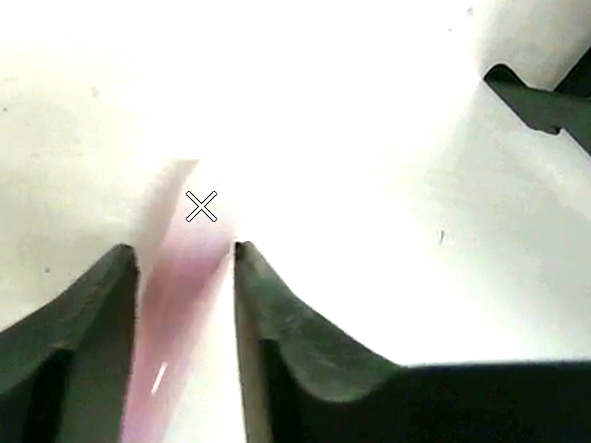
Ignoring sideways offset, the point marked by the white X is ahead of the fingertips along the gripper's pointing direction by 0.6 in.
